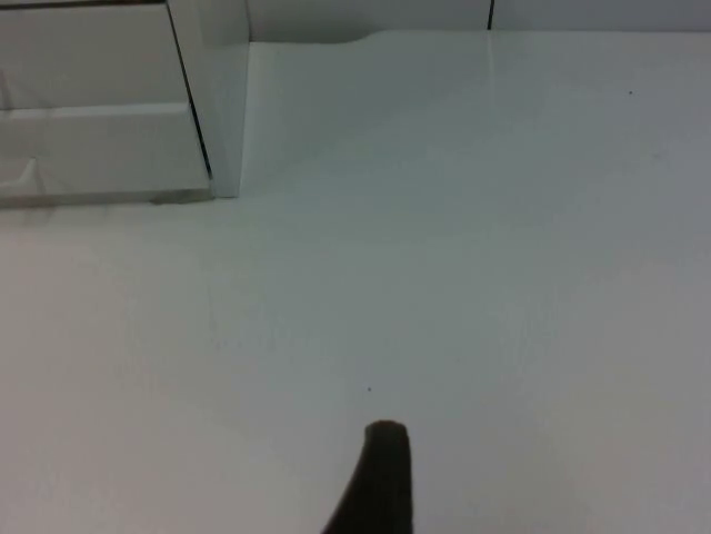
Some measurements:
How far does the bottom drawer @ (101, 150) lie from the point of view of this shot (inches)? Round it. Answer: Somewhere near 20 inches.
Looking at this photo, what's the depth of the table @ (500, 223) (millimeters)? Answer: Maybe 530 millimeters.
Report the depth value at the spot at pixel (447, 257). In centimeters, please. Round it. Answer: It's 51 centimeters away.
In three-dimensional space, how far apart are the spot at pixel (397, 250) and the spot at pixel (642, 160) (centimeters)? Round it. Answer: That's roughly 22 centimeters.
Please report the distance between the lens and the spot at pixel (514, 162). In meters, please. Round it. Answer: 0.57 meters from the camera.
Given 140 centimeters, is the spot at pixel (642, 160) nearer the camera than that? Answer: yes
